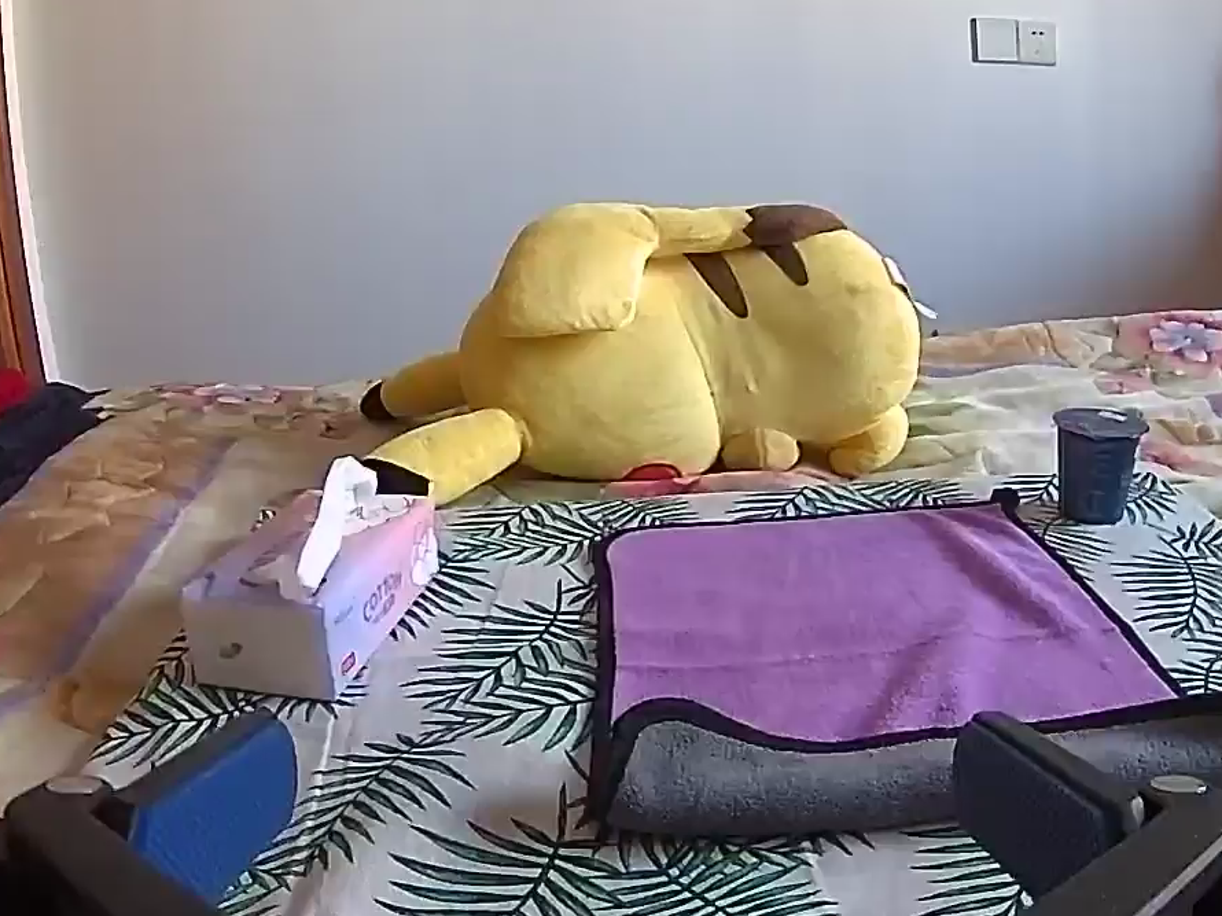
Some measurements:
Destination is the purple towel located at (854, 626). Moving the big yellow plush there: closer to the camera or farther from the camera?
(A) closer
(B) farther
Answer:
(A)
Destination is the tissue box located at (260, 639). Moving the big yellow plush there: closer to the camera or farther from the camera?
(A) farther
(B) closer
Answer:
(B)
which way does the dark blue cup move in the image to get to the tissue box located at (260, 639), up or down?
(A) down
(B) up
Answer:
(A)
